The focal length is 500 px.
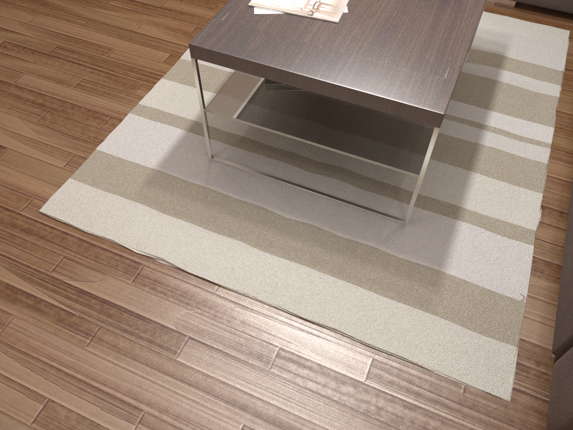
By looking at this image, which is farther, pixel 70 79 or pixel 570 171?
pixel 70 79

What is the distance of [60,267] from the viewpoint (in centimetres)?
178

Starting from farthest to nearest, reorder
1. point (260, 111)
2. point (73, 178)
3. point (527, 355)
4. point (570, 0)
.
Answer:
point (570, 0) > point (73, 178) > point (260, 111) > point (527, 355)

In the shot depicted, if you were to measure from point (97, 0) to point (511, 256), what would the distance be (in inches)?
101

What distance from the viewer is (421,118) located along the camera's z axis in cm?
148

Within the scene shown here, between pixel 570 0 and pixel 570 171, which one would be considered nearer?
pixel 570 171

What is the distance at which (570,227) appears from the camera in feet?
5.80

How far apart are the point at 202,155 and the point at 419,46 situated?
0.96 meters

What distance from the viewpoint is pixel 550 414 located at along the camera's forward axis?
1383mm

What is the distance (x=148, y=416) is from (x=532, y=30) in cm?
262

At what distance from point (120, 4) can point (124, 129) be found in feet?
3.44

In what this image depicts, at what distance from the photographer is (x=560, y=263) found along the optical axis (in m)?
1.79

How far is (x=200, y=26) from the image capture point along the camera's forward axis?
2681 millimetres

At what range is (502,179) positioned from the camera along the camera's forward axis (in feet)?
6.63

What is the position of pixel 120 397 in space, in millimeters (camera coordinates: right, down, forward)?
(-503, 552, 1505)

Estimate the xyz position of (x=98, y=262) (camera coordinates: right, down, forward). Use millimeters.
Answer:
(-677, 172, 1789)

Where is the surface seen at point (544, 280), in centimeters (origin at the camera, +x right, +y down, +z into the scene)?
(91, 23, 175)

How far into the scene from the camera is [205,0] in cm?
283

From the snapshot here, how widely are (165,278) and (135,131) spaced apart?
0.76 m

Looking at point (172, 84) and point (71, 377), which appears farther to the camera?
point (172, 84)

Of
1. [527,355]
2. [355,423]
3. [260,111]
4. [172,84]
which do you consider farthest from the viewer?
[172,84]

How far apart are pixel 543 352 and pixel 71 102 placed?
7.15 feet

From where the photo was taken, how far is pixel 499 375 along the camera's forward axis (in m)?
1.54
